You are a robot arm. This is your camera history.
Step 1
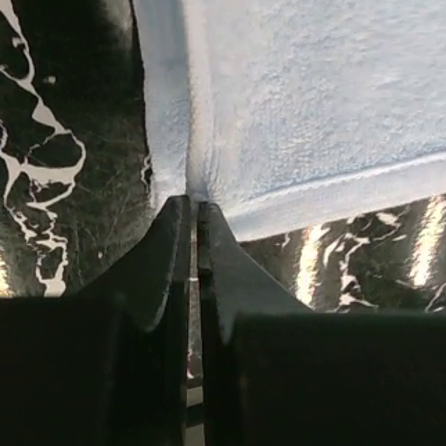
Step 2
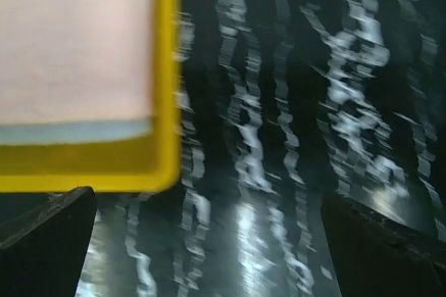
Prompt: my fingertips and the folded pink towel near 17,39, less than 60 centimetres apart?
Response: yes

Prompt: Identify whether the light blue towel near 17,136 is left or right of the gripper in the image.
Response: left

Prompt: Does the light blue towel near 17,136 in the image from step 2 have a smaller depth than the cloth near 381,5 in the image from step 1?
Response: no

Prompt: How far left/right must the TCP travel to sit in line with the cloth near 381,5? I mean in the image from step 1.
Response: 5.1 centimetres to the right

